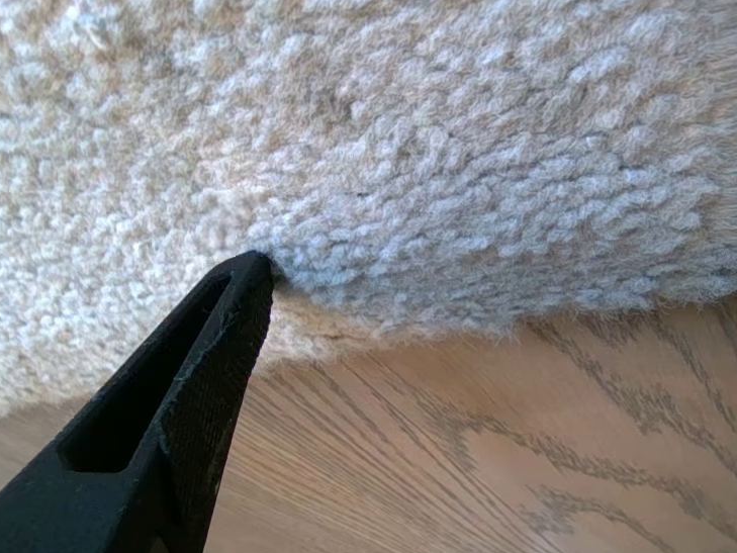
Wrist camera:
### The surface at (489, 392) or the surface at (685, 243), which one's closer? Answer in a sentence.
Out of the surface at (685, 243) and the surface at (489, 392), closest to the camera is the surface at (685, 243).

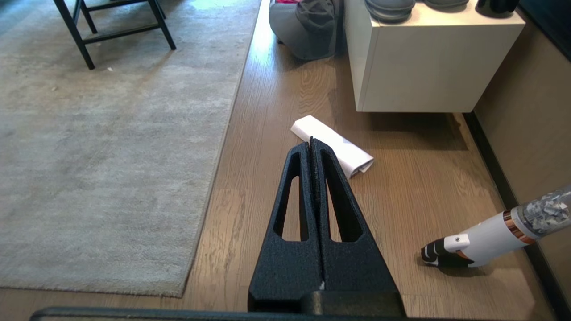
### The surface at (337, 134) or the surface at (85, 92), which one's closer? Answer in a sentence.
Out of the surface at (85, 92) and the surface at (337, 134), closest to the camera is the surface at (337, 134).

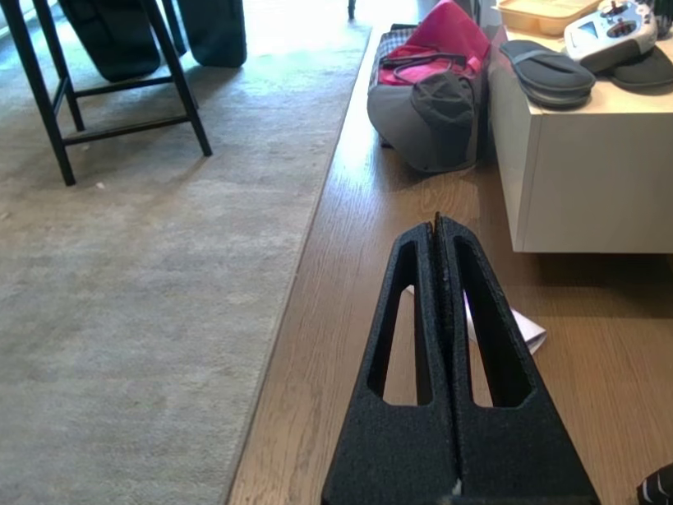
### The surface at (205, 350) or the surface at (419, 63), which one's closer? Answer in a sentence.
Out of the surface at (419, 63) and the surface at (205, 350), closest to the camera is the surface at (205, 350).

